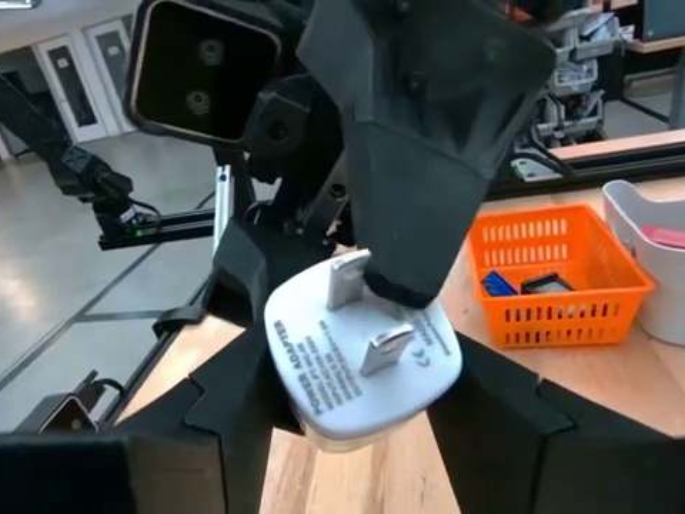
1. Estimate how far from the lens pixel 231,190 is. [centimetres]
63.7 centimetres.
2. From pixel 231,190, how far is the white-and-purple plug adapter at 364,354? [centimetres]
58.9 centimetres.
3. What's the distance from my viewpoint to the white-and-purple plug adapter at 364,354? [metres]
0.080 metres.
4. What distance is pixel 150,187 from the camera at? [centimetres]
358.2 centimetres.
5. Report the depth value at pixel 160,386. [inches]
15.6 inches.
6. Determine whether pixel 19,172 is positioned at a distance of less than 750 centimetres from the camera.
Yes.
